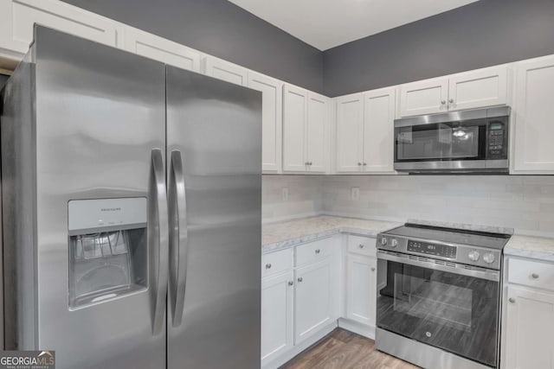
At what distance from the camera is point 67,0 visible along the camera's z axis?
66.7 inches

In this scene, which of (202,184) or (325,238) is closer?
(202,184)

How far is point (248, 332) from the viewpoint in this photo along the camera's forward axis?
5.23ft

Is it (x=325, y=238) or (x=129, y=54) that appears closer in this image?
(x=129, y=54)

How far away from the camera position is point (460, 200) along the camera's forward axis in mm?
2654

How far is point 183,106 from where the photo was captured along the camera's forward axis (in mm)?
1271

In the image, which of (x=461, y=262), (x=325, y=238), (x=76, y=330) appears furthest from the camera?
(x=325, y=238)

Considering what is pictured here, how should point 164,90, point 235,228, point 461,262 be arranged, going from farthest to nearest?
point 461,262 > point 235,228 > point 164,90

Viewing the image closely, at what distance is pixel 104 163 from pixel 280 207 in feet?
6.91

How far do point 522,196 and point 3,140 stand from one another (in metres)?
3.30

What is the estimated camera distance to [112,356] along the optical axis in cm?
110

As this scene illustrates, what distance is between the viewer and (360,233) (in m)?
2.60

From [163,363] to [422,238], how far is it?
1872 mm

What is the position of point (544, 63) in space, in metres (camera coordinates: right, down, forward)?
(1.76, -0.79, 2.03)

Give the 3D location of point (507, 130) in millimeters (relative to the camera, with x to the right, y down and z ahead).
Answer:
(1568, -365, 2107)

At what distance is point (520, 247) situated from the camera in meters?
1.94

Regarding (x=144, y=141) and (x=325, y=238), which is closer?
(x=144, y=141)

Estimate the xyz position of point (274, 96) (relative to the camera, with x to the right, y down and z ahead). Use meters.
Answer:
(-0.02, -0.70, 2.47)

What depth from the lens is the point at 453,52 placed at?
2.62 metres

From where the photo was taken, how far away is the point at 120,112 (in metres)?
1.09

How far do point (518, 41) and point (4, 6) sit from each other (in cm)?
313

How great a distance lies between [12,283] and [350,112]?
2692 mm

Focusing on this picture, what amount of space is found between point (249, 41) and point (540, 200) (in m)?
2.60
